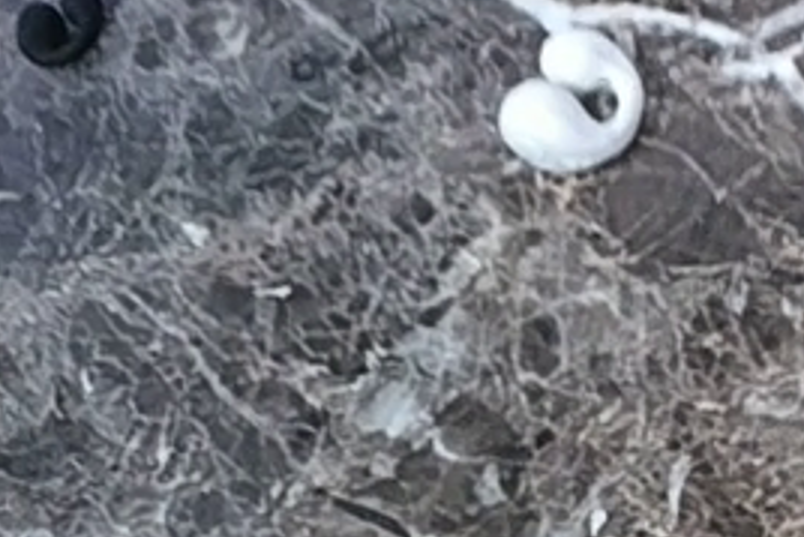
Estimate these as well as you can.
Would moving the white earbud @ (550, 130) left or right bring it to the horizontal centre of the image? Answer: left
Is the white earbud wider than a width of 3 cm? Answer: no
